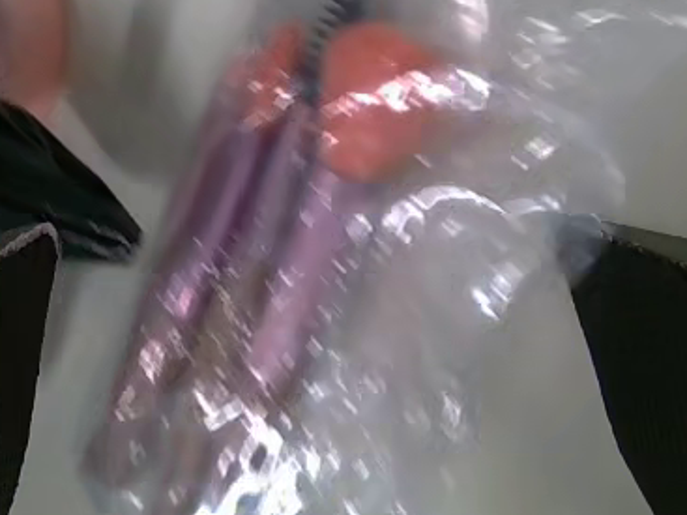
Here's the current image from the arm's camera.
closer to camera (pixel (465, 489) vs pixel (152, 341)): Pixel (465, 489)
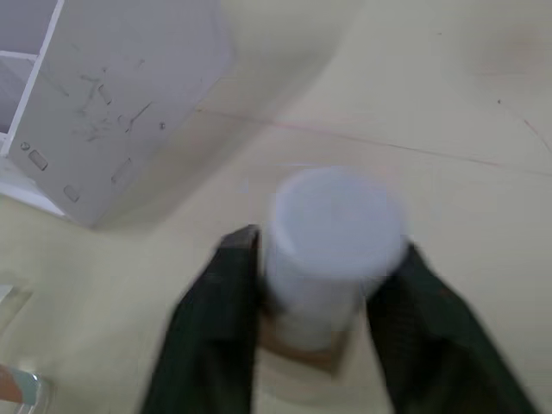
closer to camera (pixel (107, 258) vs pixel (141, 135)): Pixel (107, 258)
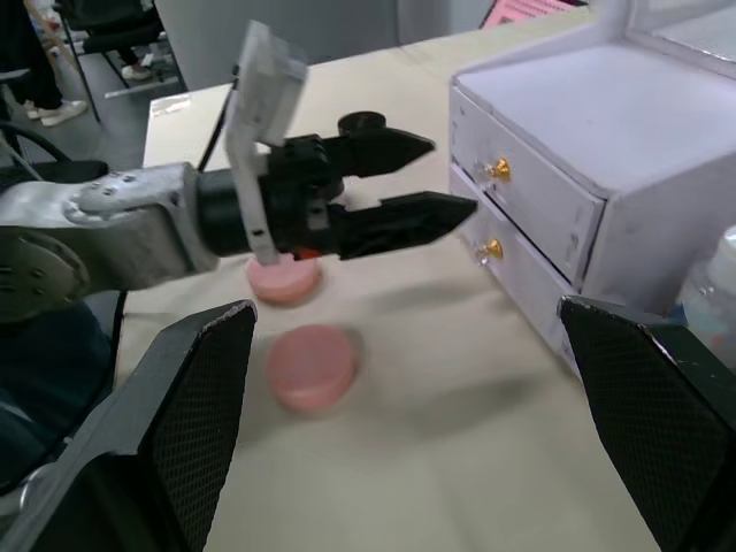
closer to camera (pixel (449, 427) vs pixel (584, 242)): Pixel (584, 242)
